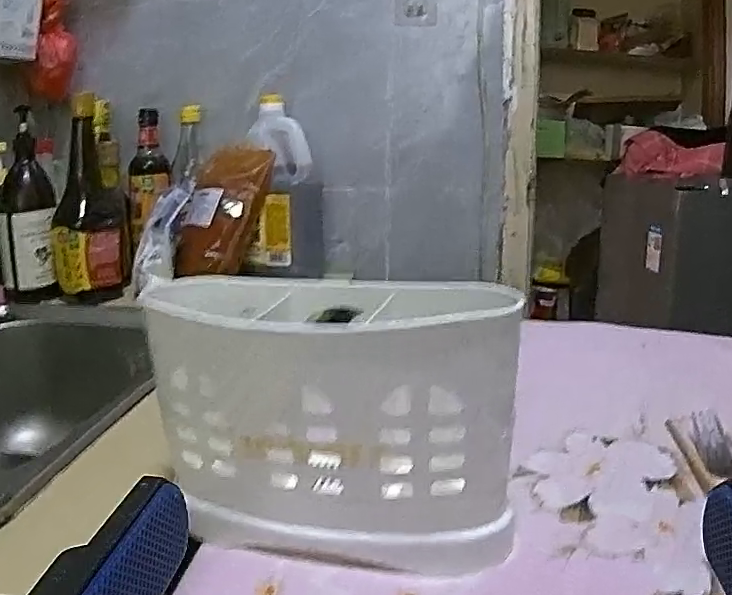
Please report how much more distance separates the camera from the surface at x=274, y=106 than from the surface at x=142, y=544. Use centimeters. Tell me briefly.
Along the optical axis, the surface at x=274, y=106 is offset behind the surface at x=142, y=544 by 70cm.
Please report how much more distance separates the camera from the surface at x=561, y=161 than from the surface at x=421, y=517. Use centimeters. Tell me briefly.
Along the optical axis, the surface at x=561, y=161 is offset behind the surface at x=421, y=517 by 177cm.
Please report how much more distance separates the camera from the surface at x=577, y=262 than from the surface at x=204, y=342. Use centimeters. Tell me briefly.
Along the optical axis, the surface at x=577, y=262 is offset behind the surface at x=204, y=342 by 156cm.
